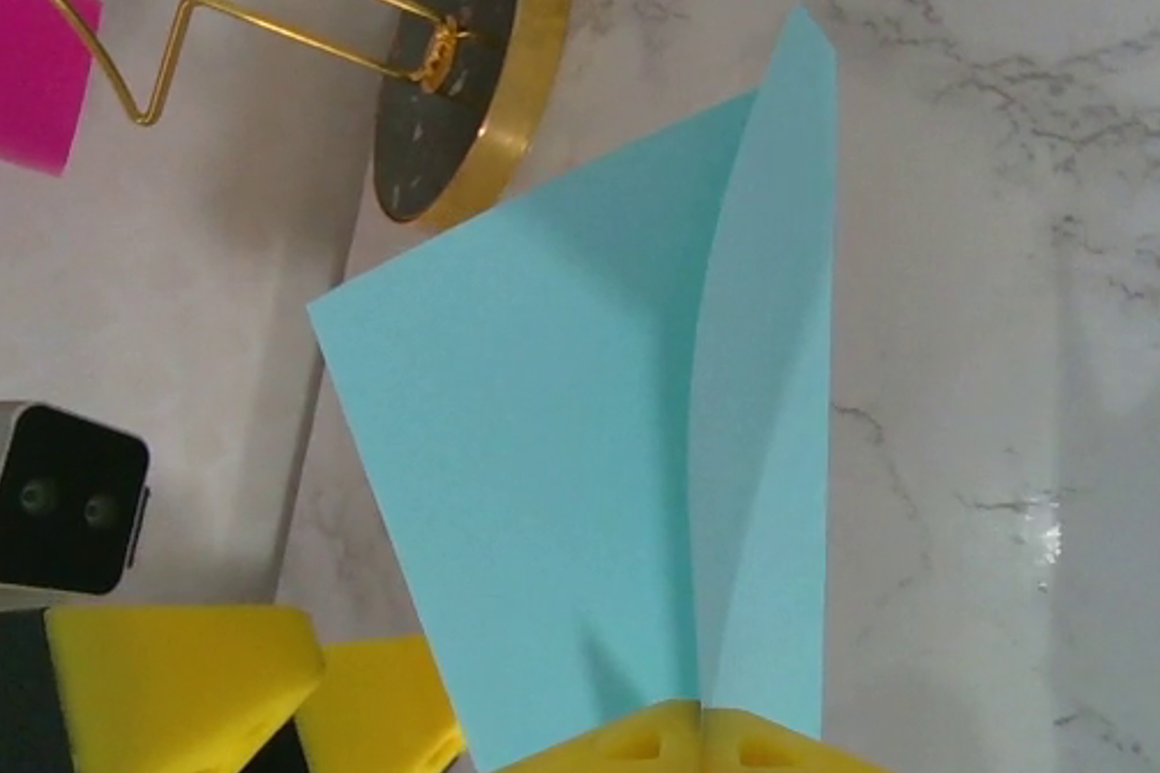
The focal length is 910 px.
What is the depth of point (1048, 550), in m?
0.167
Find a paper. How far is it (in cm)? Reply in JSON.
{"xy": [582, 384], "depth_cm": 11.6}
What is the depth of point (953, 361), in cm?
19.0
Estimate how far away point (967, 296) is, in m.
0.189
